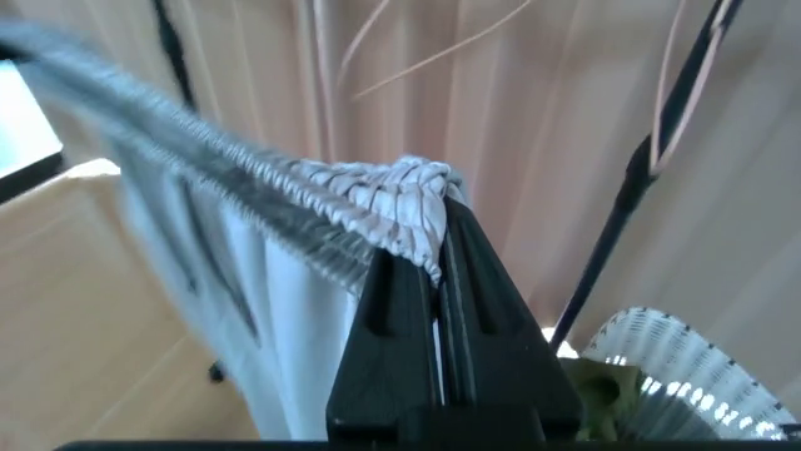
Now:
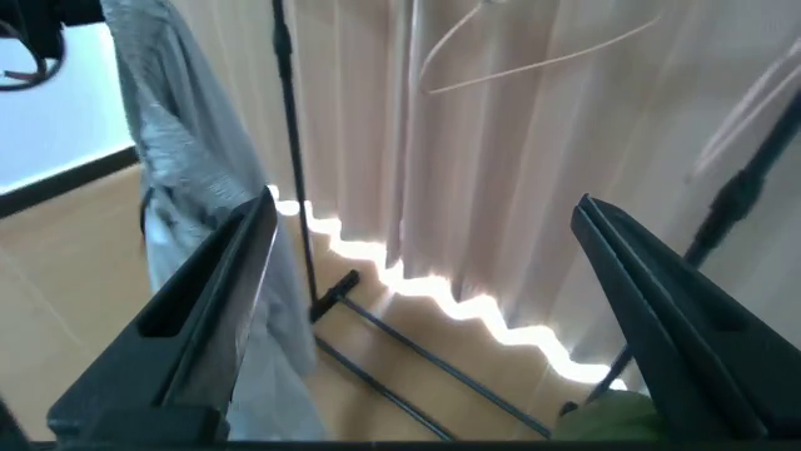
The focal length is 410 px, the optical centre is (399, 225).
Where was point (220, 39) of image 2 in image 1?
[104, 42]
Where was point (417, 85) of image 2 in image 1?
[334, 77]
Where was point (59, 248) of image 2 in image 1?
out of view
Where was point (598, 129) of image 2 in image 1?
[516, 101]
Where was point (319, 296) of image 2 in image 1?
hidden
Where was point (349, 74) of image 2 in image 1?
[257, 69]
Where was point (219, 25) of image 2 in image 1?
[99, 26]
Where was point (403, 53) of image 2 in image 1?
[311, 41]
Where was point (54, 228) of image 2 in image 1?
out of view
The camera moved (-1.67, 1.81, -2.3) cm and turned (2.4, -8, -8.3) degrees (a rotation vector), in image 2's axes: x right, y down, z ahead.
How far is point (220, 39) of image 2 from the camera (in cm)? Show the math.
Match in image 1: (104, 42)
Lens distortion: small
Without the rotation = (104, 42) rotated by (-2.4, 8, 8.3) degrees = (212, 43)
Disparity in x = 212 − 220 = -8 px, too small to triangulate
Depth by eye ≈ 111.0 cm
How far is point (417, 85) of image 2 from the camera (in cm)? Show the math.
Match in image 1: (334, 77)
Lens distortion: small
Without the rotation = (334, 77) rotated by (-2.4, 8, 8.3) degrees = (412, 94)
Disparity in y = 94 − 85 = 9 px, too small to triangulate
Depth by eye ≈ 88.7 cm
